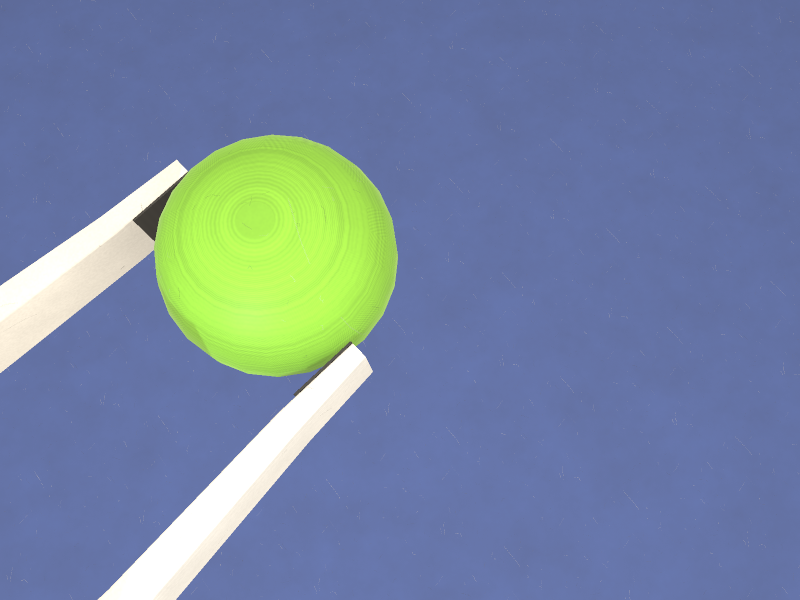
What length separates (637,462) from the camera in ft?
3.56

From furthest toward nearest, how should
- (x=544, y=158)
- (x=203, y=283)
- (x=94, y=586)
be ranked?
1. (x=544, y=158)
2. (x=94, y=586)
3. (x=203, y=283)

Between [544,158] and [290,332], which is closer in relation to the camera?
[290,332]

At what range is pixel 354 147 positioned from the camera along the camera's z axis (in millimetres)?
1266

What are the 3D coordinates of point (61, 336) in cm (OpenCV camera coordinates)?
(-43.6, 4.7, 115.0)

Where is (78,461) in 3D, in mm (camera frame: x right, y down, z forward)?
(-390, 196, 1084)

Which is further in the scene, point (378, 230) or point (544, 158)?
point (544, 158)

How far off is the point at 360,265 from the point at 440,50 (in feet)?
3.86

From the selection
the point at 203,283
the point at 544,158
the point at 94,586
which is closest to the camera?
the point at 203,283

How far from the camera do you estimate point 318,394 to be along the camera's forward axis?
22.4 centimetres

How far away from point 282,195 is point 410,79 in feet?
3.74

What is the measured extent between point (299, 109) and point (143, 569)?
1133 millimetres

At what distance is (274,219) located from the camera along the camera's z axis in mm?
212

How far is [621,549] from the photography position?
3.419ft

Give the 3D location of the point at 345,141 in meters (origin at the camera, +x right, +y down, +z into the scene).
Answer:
(-0.078, -0.225, 1.270)

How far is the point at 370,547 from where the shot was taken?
1.04m

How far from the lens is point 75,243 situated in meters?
0.24

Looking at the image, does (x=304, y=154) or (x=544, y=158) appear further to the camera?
(x=544, y=158)

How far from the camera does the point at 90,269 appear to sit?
24.3cm

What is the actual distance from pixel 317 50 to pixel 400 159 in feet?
0.75

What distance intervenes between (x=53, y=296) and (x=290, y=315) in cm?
7.3

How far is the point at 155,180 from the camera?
241 mm

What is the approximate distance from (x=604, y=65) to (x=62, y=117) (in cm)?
79.5
